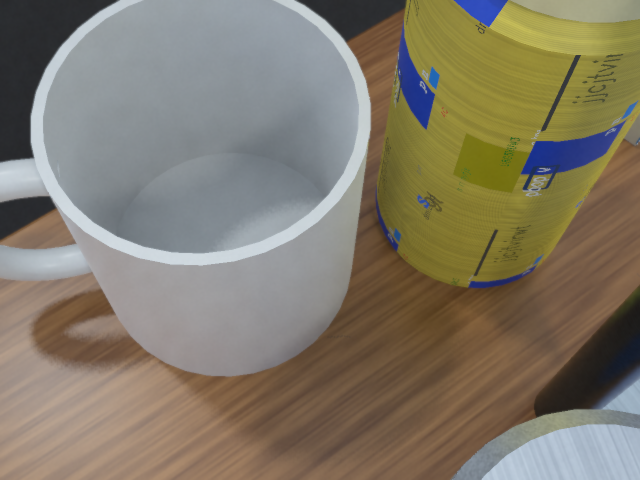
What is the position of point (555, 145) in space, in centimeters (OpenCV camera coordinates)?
(5.7, -2.3, 20.6)

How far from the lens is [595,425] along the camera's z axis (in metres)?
0.164

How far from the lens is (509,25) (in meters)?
0.176

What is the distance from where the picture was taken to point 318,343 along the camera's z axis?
0.935 feet

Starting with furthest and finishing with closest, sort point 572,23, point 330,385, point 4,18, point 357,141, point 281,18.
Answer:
1. point 4,18
2. point 330,385
3. point 281,18
4. point 357,141
5. point 572,23

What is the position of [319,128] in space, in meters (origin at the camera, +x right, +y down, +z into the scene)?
(0.000, -0.035, 0.270)

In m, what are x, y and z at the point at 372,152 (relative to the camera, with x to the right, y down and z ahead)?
(0.019, -0.032, 0.317)

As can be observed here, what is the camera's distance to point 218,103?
11.13 inches

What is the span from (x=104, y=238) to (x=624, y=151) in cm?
20.5

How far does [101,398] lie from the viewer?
27.6cm

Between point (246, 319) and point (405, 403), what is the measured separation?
7.1 cm

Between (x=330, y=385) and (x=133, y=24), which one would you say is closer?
(x=133, y=24)

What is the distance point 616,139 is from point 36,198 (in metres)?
0.655

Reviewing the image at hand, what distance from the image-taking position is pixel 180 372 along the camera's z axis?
0.280 m

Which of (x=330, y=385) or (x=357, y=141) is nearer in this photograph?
(x=357, y=141)

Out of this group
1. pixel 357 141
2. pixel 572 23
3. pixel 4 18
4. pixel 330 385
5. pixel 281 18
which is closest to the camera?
pixel 572 23

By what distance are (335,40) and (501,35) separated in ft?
0.199

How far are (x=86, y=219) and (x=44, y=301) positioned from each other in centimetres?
9.8

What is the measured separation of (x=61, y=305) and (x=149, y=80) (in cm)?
8.4

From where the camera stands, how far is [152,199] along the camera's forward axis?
0.992ft

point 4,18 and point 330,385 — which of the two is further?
point 4,18

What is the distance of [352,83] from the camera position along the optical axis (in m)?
0.223

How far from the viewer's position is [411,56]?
0.213 m
